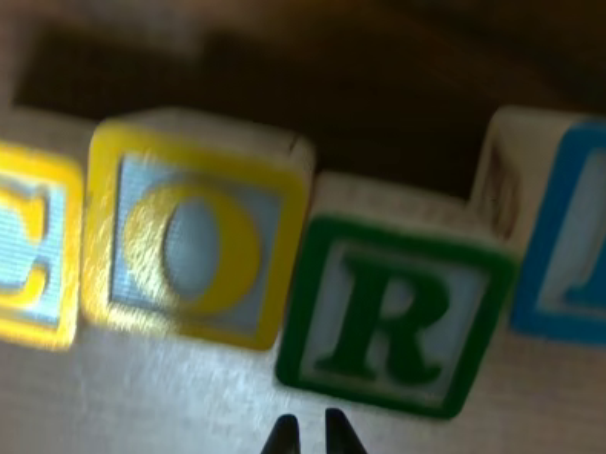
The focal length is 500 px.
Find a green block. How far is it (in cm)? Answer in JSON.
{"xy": [399, 296], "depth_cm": 7.0}
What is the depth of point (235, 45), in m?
0.088
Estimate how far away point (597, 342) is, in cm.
7.0
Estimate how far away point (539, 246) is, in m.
0.066
